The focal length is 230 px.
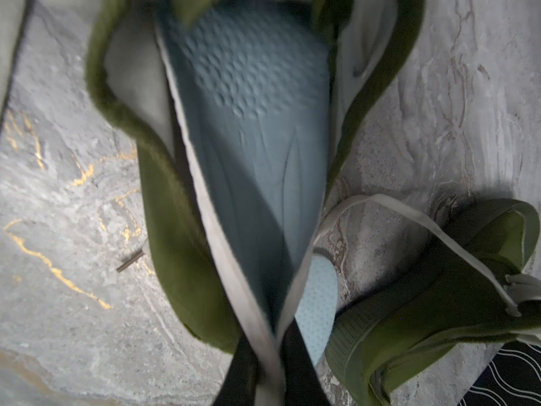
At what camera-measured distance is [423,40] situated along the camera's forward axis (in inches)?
6.96

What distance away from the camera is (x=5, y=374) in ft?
0.446

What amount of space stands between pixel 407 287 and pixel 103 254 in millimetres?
243

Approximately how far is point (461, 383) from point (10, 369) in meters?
0.548

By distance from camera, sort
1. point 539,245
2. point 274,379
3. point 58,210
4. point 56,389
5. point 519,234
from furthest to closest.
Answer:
point 539,245, point 519,234, point 56,389, point 58,210, point 274,379

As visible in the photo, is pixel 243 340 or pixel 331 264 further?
pixel 331 264

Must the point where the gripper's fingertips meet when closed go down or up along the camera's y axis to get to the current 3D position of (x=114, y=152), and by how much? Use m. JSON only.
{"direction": "up", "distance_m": 0.075}

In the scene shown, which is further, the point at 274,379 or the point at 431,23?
the point at 431,23

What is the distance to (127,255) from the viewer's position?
14.2 centimetres

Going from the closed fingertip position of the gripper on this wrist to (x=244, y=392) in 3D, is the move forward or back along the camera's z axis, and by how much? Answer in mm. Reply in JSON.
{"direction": "back", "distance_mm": 36}

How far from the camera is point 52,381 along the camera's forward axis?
0.146 metres

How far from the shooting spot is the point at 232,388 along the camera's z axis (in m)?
0.061

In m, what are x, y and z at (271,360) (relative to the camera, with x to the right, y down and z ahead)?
(0.000, 0.046, 0.073)

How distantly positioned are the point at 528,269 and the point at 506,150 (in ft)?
0.769

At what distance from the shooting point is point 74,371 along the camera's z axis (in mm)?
149

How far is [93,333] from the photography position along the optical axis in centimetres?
14.7

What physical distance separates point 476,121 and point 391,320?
0.653 ft

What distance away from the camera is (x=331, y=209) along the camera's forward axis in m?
0.187

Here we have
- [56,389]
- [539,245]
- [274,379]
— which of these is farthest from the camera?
[539,245]

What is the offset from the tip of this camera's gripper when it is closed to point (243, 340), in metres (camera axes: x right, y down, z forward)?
(-0.011, -0.006, -0.018)

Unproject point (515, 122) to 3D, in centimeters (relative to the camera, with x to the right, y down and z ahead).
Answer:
(27.0, -8.3, 24.6)

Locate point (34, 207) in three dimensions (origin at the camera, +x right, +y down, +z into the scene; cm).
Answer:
(-12.4, 0.2, 12.1)

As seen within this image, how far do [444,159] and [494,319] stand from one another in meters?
0.131

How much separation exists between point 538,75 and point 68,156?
0.428m

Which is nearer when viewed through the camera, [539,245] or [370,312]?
[370,312]

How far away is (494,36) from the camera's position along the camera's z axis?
0.203m

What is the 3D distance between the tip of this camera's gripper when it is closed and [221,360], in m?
0.123
